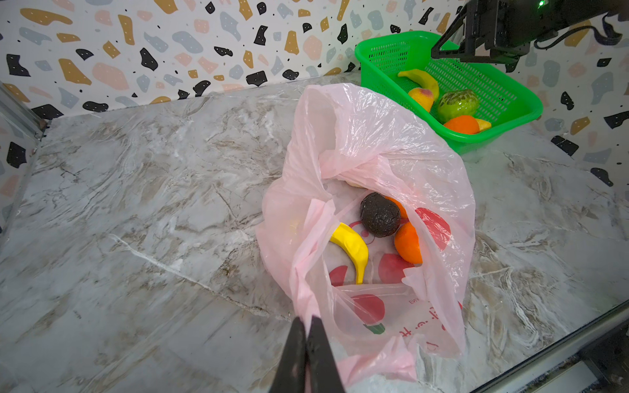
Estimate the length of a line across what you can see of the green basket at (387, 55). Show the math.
Real size ≈ 37.4 cm
Edge pixels: (369, 39), (507, 130)
Size in pixels = sqrt((507 - 369)^2 + (130 - 39)^2) = 165 px
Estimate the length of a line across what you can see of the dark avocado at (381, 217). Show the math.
Real size ≈ 6.8 cm
Edge pixels: (360, 204), (397, 227)
Size in pixels = sqrt((397 - 360)^2 + (227 - 204)^2) = 44 px
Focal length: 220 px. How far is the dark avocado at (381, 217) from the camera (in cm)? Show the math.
Distance = focal length * real size / size in pixels = 220 * 6.8 / 44 = 34.0 cm
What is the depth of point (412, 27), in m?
0.672
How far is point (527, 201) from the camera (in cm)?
43.4
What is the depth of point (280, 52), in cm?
59.6
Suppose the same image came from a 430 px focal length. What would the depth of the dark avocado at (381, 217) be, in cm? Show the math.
Distance = focal length * real size / size in pixels = 430 * 6.8 / 44 = 66.5 cm
